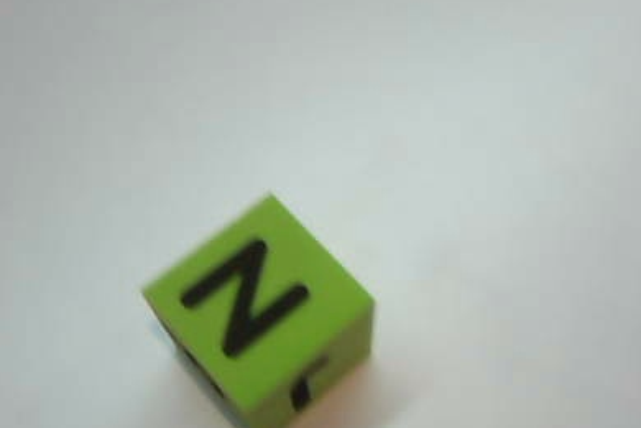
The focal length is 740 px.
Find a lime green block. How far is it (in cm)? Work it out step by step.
Location: (268, 315)
Edge pixels: (202, 367), (336, 260)
Span in pixels = √((336 - 202)² + (367 - 260)²) = 171 px
Actual span ≈ 5.0 cm
Distance = focal length × actual span / span in pixels = 740 × 5.0 / 171 = 21.6 cm
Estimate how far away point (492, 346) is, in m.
0.27
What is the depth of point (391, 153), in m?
0.30
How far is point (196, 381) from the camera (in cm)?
25.9
